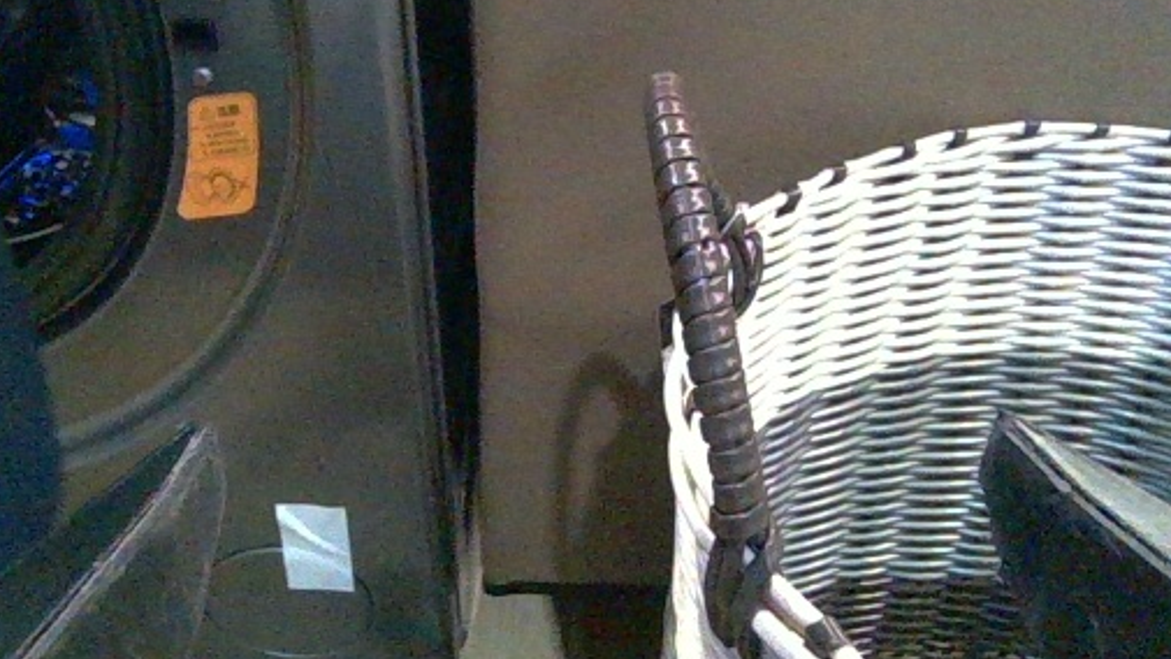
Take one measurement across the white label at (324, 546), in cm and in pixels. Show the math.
Actual size: about 3.9 cm
Endpoints: (285, 550), (349, 544)
Size in the image = sqrt((349 - 285)^2 + (550 - 544)^2) = 64 px
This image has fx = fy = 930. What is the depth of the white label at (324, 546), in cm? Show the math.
Distance from the camera = focal length * actual size / size in the image = 930 * 3.9 / 64 = 56.7 cm
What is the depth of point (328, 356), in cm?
46.4
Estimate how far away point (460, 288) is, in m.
0.479
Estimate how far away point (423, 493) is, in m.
0.510
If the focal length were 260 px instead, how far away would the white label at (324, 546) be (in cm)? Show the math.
Distance from the camera = focal length * actual size / size in the image = 260 * 3.9 / 64 = 15.8 cm
